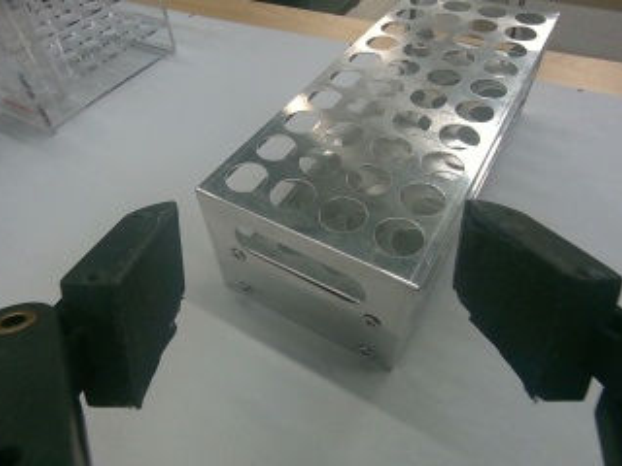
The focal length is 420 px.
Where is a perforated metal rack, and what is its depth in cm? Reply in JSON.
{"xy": [333, 199], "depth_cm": 17.5}
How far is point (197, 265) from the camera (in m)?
0.250
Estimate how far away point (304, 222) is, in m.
0.169
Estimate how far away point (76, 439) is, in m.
0.048
